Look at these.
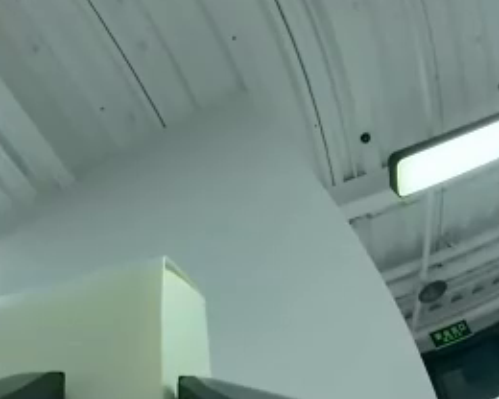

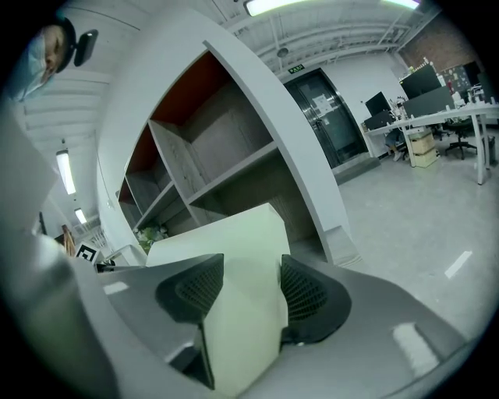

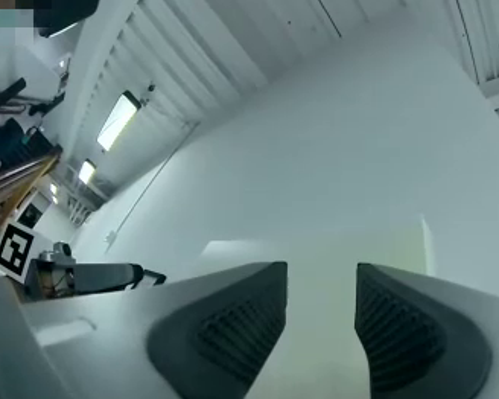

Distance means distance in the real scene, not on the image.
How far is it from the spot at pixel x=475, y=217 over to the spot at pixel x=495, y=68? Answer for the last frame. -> 159.2 cm
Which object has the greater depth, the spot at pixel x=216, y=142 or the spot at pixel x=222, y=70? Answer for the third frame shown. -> the spot at pixel x=222, y=70
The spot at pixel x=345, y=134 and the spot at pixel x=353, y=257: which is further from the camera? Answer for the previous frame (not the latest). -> the spot at pixel x=345, y=134
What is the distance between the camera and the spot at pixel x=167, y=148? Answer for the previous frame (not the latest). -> 27.8 cm
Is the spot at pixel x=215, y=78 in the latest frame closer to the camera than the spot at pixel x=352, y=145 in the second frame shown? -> yes
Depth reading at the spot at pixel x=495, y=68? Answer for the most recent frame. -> 73.7 cm
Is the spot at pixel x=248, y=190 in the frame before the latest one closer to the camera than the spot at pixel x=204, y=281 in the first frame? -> yes
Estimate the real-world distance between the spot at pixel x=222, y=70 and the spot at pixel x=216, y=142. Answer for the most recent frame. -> 82.5 cm
